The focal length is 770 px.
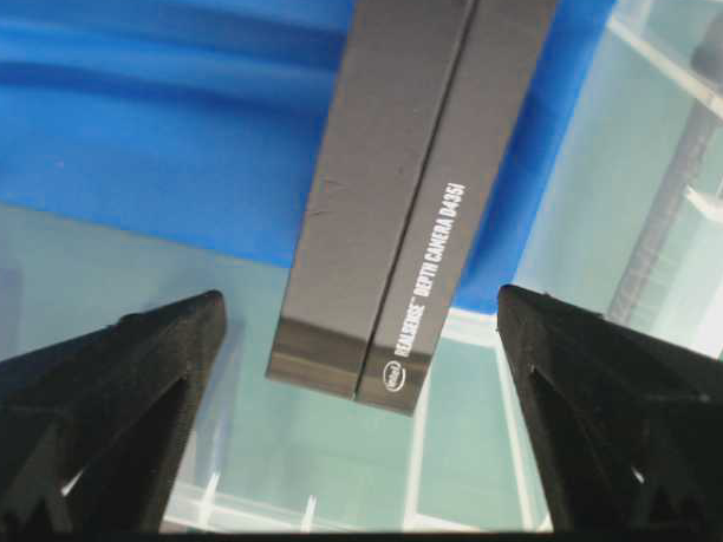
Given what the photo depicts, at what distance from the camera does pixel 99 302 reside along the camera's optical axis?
340 mm

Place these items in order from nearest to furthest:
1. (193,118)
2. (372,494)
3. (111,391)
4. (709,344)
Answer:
(111,391)
(709,344)
(372,494)
(193,118)

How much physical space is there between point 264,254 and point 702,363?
25.0cm

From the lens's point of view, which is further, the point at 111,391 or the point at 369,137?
the point at 369,137

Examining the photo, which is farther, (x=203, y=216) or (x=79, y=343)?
(x=203, y=216)

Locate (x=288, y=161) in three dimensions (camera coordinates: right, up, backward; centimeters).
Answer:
(-3.0, 4.5, -31.4)

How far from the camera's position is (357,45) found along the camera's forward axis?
210mm

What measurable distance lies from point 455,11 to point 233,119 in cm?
13.3

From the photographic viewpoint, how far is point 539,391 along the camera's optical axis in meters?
0.136

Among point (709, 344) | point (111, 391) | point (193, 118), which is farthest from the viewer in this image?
point (193, 118)

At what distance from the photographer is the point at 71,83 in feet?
1.041

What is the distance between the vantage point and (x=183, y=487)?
0.828 feet

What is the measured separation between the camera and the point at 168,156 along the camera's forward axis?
1.059 ft

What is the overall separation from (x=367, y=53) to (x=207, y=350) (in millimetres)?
98

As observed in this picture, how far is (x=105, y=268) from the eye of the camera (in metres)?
0.342

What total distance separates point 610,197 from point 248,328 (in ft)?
0.547

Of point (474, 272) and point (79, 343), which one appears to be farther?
point (474, 272)

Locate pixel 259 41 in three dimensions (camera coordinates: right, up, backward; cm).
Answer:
(-3.9, 8.8, -29.6)

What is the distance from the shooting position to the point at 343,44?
0.291m

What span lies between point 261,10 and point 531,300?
0.637ft

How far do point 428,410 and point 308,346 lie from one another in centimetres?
6.9

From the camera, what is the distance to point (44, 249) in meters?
0.338

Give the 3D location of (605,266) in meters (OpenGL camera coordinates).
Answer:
(0.076, 0.001, -0.240)
